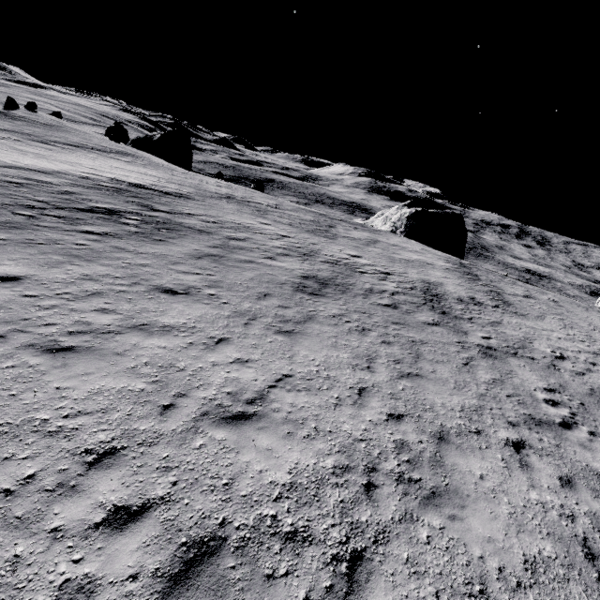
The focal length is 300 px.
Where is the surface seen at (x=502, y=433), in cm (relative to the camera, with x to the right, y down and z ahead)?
(542, 358, 805)

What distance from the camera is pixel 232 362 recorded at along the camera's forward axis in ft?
25.5

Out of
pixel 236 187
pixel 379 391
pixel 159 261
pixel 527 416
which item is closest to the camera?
pixel 379 391

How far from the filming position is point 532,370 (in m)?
12.5

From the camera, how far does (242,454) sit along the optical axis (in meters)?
5.44

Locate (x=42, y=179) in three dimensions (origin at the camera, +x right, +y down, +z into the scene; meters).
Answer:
(-15.78, -7.38, 18.39)

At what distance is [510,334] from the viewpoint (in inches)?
630

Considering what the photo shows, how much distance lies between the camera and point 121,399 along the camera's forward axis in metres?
5.82

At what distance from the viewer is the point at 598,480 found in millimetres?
7375

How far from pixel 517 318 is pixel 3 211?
27.5 m

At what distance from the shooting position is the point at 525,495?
20.7 ft

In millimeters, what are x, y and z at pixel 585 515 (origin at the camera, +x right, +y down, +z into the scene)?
(5970, 4499, 6273)

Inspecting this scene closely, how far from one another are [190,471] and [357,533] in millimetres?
2837

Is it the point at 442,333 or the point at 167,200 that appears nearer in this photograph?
the point at 442,333

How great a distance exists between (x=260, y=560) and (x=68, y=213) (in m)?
16.7

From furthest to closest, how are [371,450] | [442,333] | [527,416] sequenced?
1. [442,333]
2. [527,416]
3. [371,450]

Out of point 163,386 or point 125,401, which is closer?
point 125,401

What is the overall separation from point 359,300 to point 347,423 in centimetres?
850

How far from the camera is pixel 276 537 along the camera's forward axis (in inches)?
172

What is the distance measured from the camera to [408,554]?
4629 millimetres

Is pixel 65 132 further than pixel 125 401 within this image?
Yes

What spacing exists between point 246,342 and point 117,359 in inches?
127

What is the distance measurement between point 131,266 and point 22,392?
669cm
